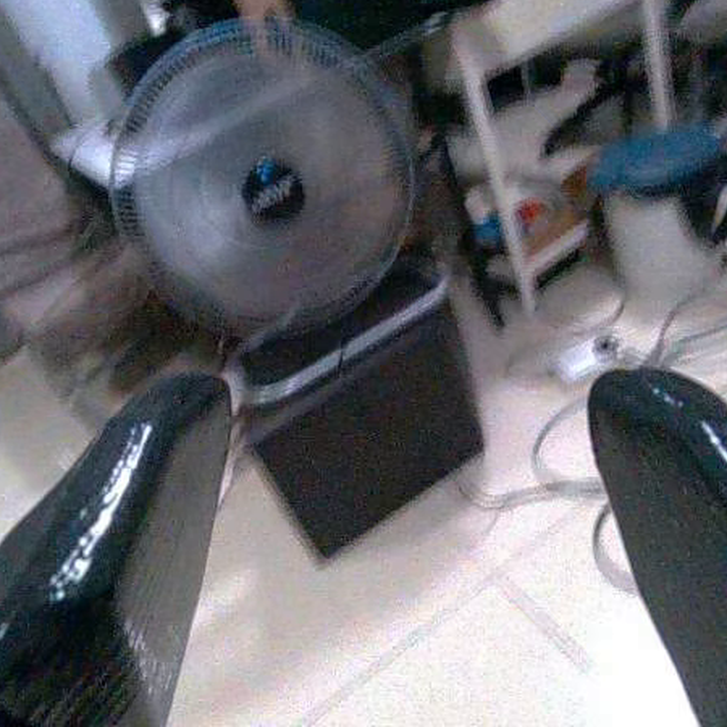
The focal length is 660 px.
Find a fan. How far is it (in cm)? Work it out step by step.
Pixel: (262, 181)
Opposite edges: (262, 23), (262, 330)
Size in the image = 330 − 23 = 307 px
True size ≈ 44.3 cm
Depth = focal length × true size ÷ size in the image = 660 × 44.3 ÷ 307 = 95.2 cm
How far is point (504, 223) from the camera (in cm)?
134.6
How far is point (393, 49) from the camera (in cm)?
110.9
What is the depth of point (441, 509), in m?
1.103
